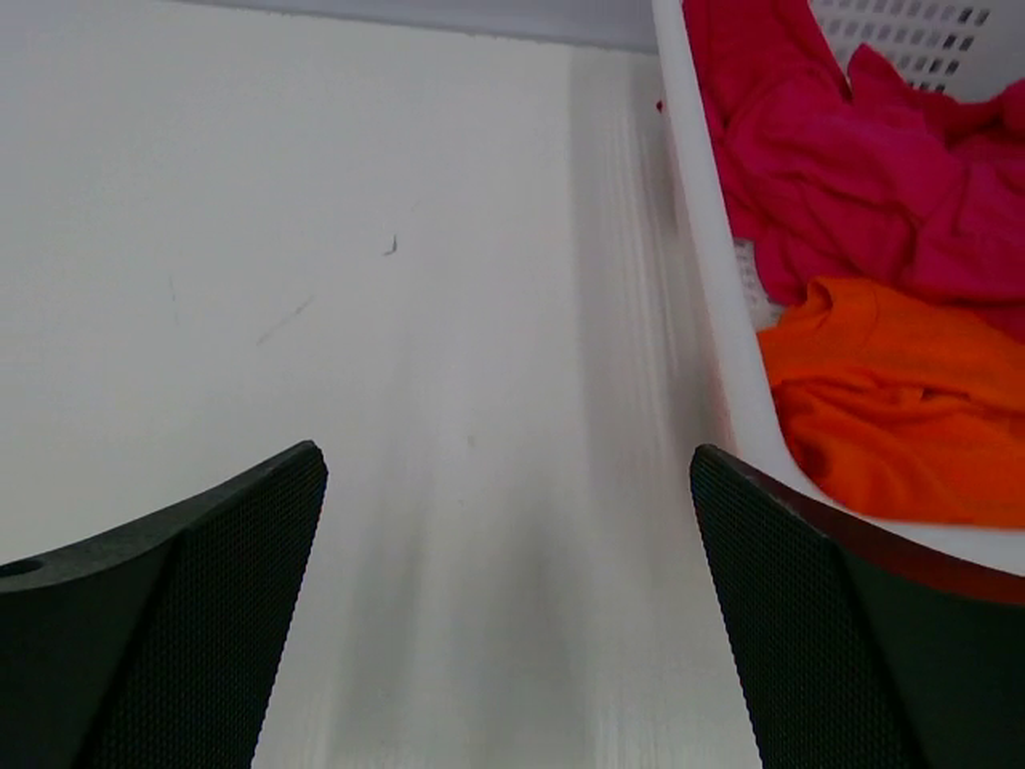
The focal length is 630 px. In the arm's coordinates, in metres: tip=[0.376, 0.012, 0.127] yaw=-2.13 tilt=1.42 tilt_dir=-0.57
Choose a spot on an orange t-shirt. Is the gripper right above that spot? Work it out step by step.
Orange t-shirt: pixel (899, 393)
Where the gripper would land: (489, 581)
Error right in the picture ≈ 0.144 m
Error up in the picture ≈ 0.052 m
Picture right, in the arm's axes = (cos(yaw), sin(yaw)) = (cos(-2.13), sin(-2.13)) = (-0.531, -0.848)
Picture up, in the arm's axes = (-sin(yaw), cos(yaw)) = (0.848, -0.531)
Move = error right · picture right + error up · picture up = 0.144 · (-0.531, -0.848) + 0.052 · (0.848, -0.531) = (-0.032, -0.150) m
New position = tip + move = (0.376, 0.012) + (-0.032, -0.150) = (0.344, -0.138) m
Length of the move = √((-0.032)² + (-0.150)²) = 0.153 m
Lined up (within 0.02 m)? 0.153 ≥ 0.02, so no
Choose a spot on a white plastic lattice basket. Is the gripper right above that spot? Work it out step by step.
White plastic lattice basket: pixel (963, 48)
Where the gripper would land: (489, 581)
Error right in the picture ≈ 0.270 m
Error up in the picture ≈ 0.301 m
Picture right, in the arm's axes = (cos(yaw), sin(yaw)) = (cos(-2.13), sin(-2.13)) = (-0.531, -0.848)
Picture up, in the arm's axes = (-sin(yaw), cos(yaw)) = (0.848, -0.531)
Move = error right · picture right + error up · picture up = 0.270 · (-0.531, -0.848) + 0.301 · (0.848, -0.531) = (0.112, -0.389) m
New position = tip + move = (0.376, 0.012) + (0.112, -0.389) = (0.488, -0.377) m
Length of the move = √(0.112² + (-0.389)²) = 0.405 m
Lined up (within 0.02 m)? 0.405 ≥ 0.02, so no
